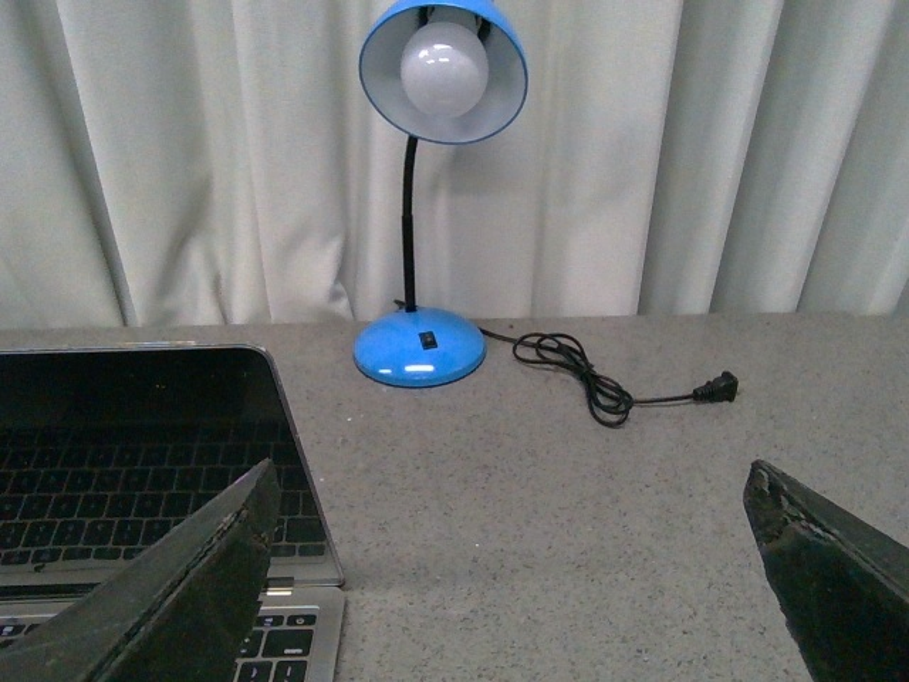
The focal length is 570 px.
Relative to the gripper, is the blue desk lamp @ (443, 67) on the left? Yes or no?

Yes.

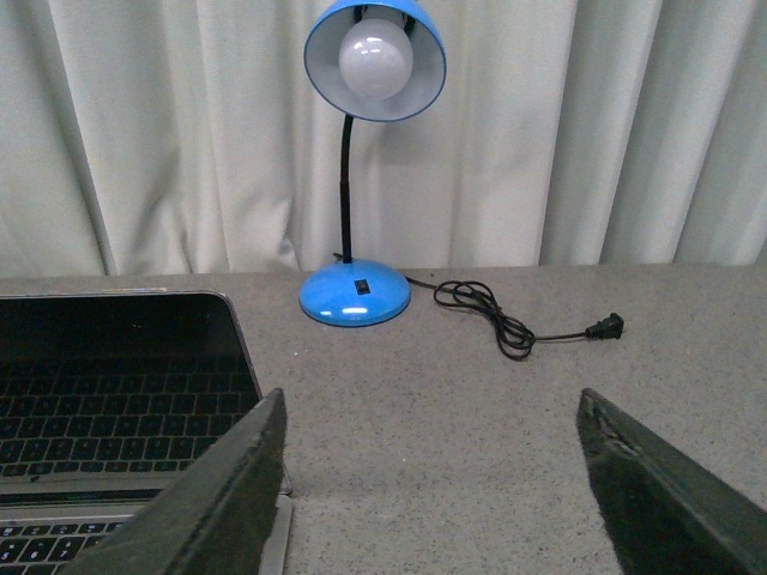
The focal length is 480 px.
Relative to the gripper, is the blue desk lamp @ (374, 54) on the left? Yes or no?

Yes.

